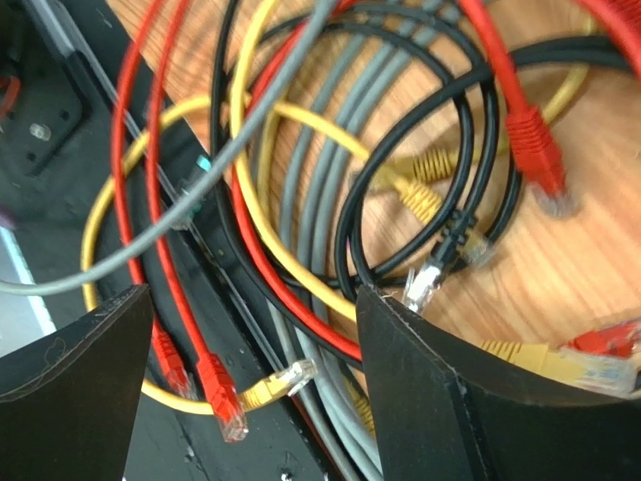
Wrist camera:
Q1. Depth-wise, which is further back, the surface at (434, 296) or the surface at (183, 87)? Reply in plain English.
A1. I think the surface at (183, 87).

Q2. What's the z-distance of the surface at (233, 229) from the camera? Reply in plain English.
A2. Somewhere near 234 millimetres.

Q3. So how far is the surface at (345, 19) from the surface at (233, 229)? Reply in plain English.
A3. Roughly 109 millimetres.

Q4. Depth-wise, how much farther is the surface at (307, 434) than the surface at (39, 414)? Reply in plain English.
A4. Looks like 174 millimetres.

Q5. Figure out whether the surface at (345, 19) or the surface at (235, 275) is nearer the camera. Reply in plain English.
A5. Pretty sure it's the surface at (345, 19).

Q6. Distance, the surface at (307, 434) to the surface at (39, 414)? Reply in plain English.
A6. Looks like 191 millimetres.

Q7. In the actual world, the surface at (183, 87) is how far from the surface at (434, 296)? Reply in plain English.
A7. Estimated: 181 millimetres.

